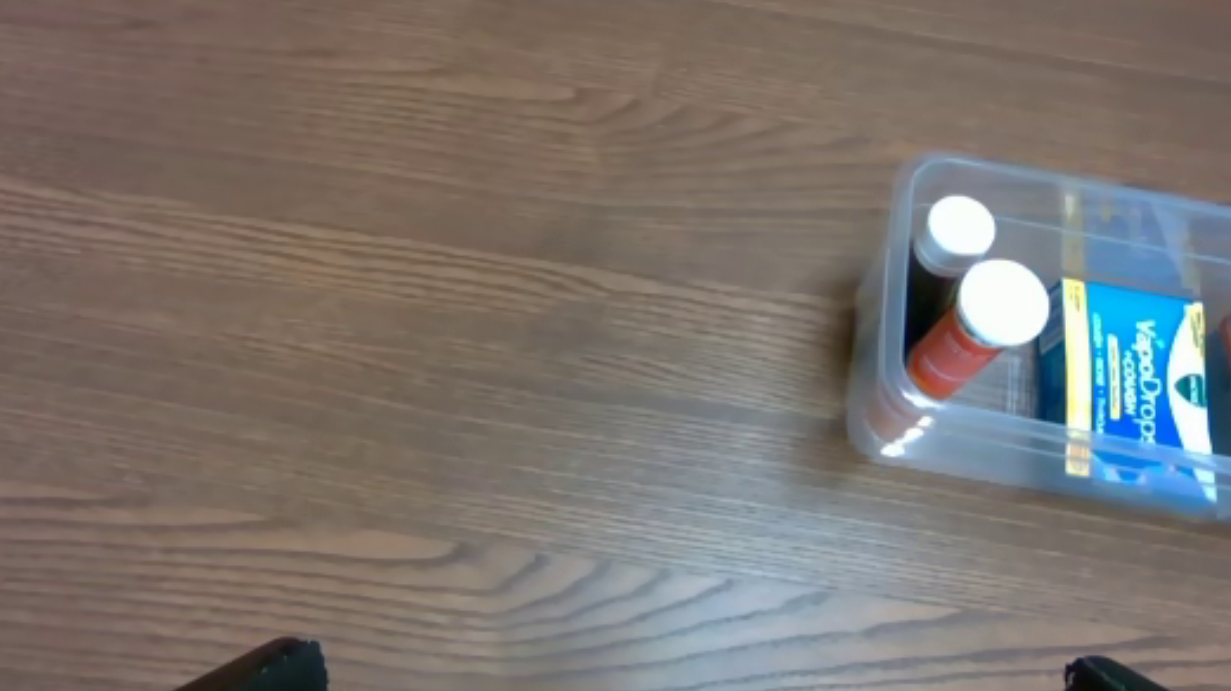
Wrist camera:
[request] is the white cap at pixel x=1004, y=299 thinner than 0.02 m across
Answer yes or no.
[reply] no
[request] Say the depth of the white cap at pixel x=1004, y=299. A rough figure will do.
[reply] From where the picture was taken, the white cap at pixel x=1004, y=299 is about 0.29 m away.
